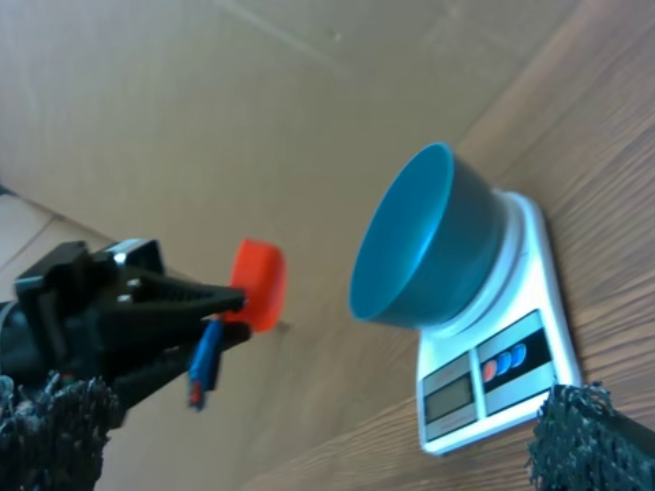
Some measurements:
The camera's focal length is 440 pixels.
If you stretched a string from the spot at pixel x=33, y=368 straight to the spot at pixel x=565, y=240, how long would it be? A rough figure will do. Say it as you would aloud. thirty-five centimetres
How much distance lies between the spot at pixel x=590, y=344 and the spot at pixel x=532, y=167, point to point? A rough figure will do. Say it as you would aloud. twenty centimetres
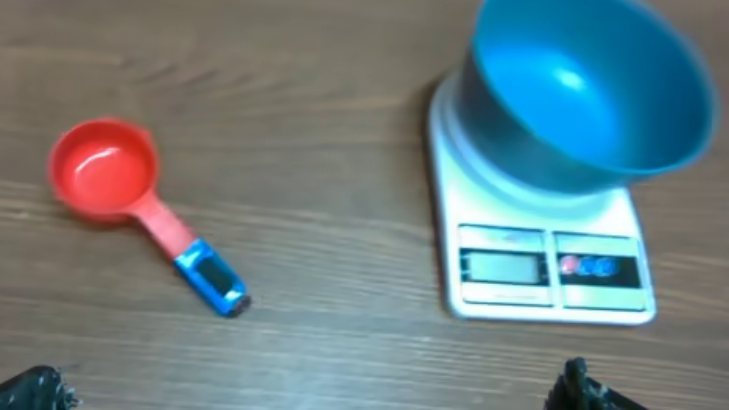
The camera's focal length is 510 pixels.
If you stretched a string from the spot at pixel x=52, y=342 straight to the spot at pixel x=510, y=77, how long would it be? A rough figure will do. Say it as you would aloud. thirty-seven centimetres
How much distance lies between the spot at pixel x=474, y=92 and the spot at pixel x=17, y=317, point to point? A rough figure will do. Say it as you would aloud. thirty-one centimetres
